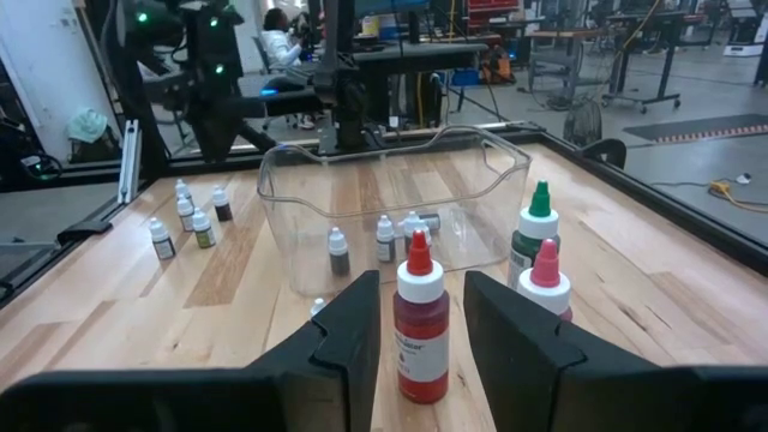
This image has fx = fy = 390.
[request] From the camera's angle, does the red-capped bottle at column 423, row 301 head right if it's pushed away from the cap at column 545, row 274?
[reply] no
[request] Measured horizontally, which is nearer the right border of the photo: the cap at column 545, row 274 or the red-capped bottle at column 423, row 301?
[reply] the cap
